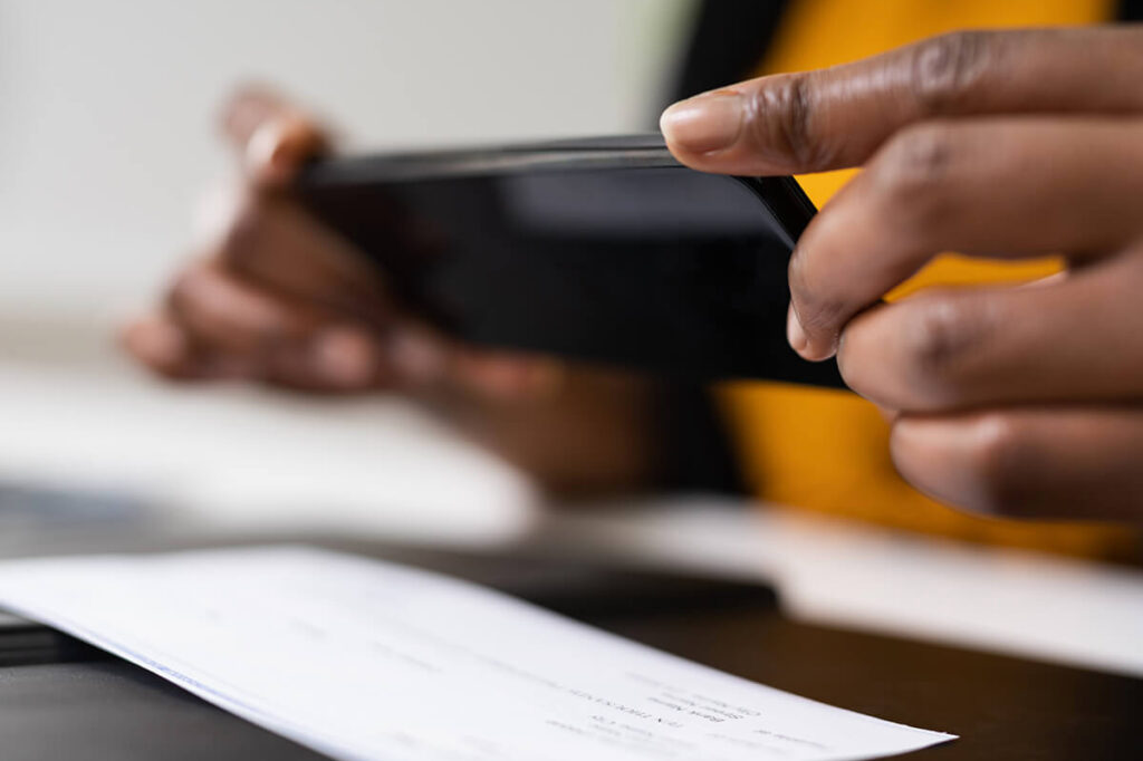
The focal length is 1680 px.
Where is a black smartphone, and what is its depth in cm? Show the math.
Pixel: (580, 253)
Edge pixels: (297, 190), (832, 364)
Apparent size = sqrt((832 - 297)^2 + (364 - 190)^2) = 563 px
True size: about 13.0 cm
Distance from the camera = focal length * true size / apparent size = 1680 * 13.0 / 563 = 38.8 cm
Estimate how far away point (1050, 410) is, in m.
0.28
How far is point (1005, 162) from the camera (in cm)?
27.3
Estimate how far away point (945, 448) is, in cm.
29.0
